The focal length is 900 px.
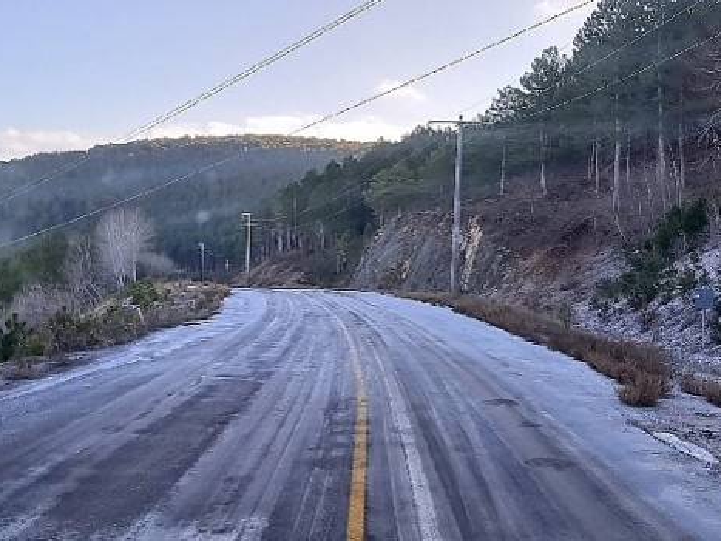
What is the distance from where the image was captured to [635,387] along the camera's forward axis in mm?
12520

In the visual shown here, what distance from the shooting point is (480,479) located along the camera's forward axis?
290 inches

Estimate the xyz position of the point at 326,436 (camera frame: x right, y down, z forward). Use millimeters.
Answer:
(-341, 1667, 9086)

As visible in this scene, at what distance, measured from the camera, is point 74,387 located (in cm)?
1246

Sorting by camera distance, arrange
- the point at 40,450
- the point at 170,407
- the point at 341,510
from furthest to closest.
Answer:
the point at 170,407 → the point at 40,450 → the point at 341,510

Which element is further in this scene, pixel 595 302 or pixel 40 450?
pixel 595 302

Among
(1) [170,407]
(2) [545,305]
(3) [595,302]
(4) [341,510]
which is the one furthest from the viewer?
(2) [545,305]

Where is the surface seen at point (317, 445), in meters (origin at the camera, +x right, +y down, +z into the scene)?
(-0.41, 1.67, 8.61)

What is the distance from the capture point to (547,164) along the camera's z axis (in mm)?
64176

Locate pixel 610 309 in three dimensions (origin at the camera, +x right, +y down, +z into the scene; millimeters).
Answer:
(8208, 1292, 29680)

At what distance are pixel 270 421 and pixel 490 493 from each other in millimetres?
3610

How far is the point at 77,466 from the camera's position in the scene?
24.7ft

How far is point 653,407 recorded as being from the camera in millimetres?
11879

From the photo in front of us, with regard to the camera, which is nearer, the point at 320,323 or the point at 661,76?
the point at 320,323

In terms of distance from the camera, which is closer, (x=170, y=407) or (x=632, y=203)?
(x=170, y=407)

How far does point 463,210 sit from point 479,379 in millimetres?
50064

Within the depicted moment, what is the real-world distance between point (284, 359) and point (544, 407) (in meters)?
6.43

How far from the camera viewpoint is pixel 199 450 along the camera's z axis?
27.1ft

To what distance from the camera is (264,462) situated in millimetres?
7813

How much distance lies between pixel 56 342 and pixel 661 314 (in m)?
16.0

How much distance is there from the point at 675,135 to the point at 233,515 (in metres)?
45.1

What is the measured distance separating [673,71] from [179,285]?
29902mm

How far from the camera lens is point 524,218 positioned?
54.3 m
